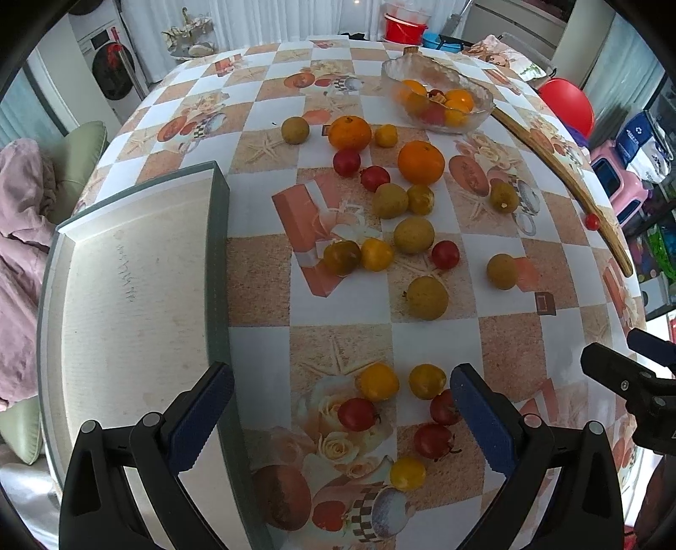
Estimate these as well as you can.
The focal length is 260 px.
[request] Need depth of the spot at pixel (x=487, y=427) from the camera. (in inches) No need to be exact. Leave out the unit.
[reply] 3
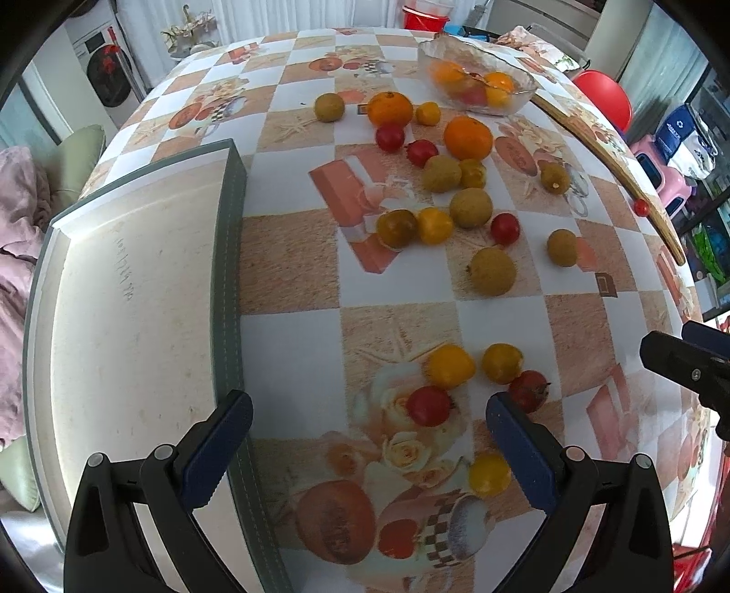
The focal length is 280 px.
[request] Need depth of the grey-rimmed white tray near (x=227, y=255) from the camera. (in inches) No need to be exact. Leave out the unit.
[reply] 5
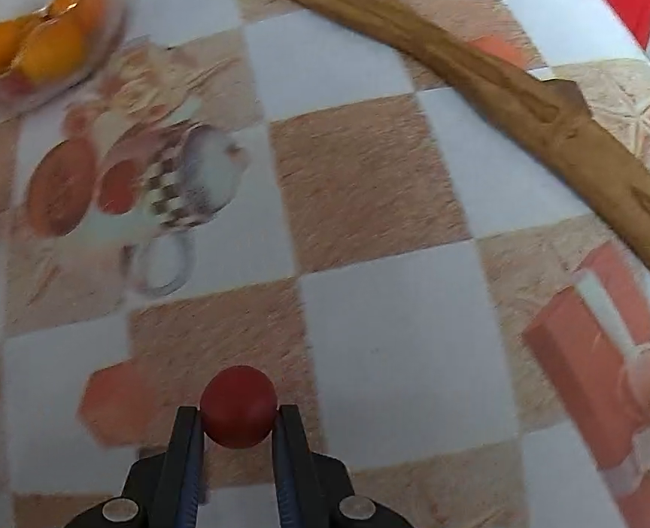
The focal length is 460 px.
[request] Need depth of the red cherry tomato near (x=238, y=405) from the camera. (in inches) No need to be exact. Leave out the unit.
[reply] 4
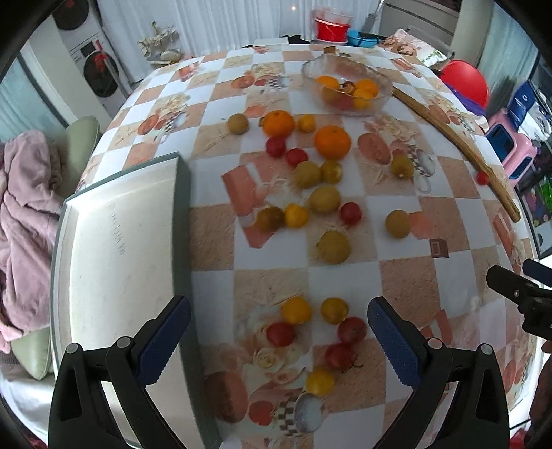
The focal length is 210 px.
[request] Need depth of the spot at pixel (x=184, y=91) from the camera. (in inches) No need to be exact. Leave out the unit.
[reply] 12
